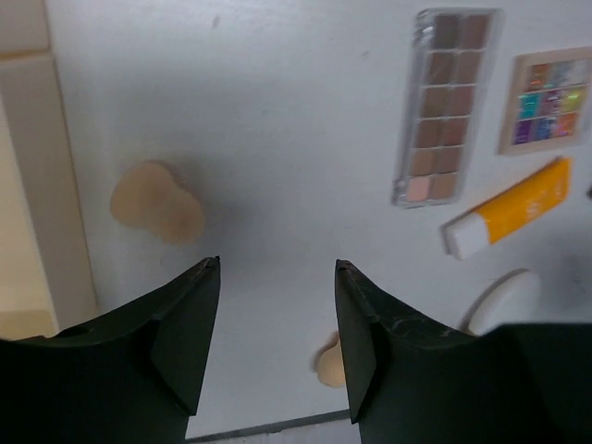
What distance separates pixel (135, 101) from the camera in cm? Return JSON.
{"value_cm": 20.1}

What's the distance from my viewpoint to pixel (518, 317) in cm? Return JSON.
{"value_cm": 35.6}

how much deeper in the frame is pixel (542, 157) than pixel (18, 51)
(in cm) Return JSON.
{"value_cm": 15.3}

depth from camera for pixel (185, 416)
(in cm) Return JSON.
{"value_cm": 10.4}

